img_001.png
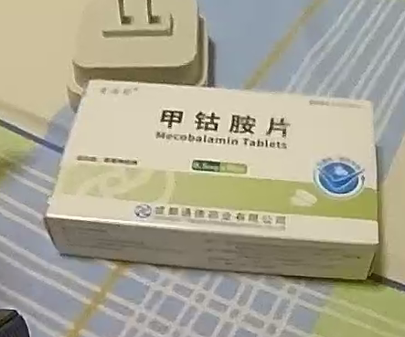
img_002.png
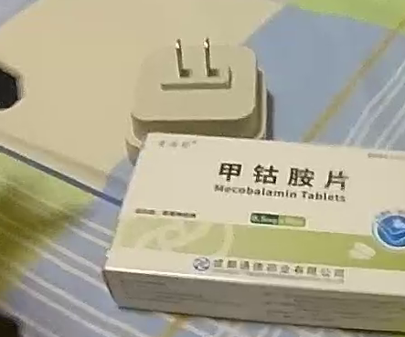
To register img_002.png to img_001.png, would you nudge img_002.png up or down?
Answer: up
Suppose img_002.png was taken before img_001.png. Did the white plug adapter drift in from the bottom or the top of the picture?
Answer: the bottom
